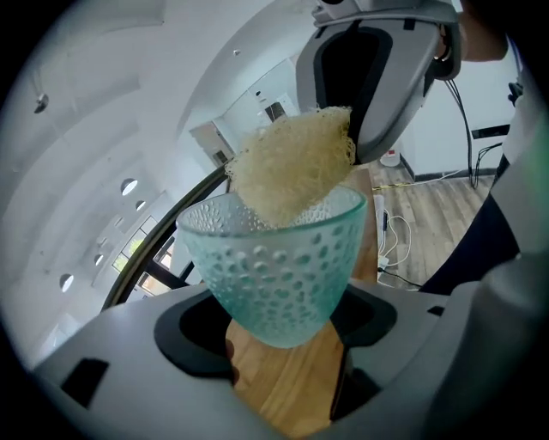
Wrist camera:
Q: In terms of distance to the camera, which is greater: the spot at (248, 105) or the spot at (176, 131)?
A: The spot at (248, 105) is further.
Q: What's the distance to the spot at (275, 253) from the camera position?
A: Depth: 6.0 centimetres.
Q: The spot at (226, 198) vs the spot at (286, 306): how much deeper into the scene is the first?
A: Around 6.0 centimetres, I think.
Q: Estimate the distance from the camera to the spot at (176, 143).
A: About 225.8 centimetres from the camera.
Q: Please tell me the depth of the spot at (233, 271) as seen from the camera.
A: About 6.7 centimetres from the camera.
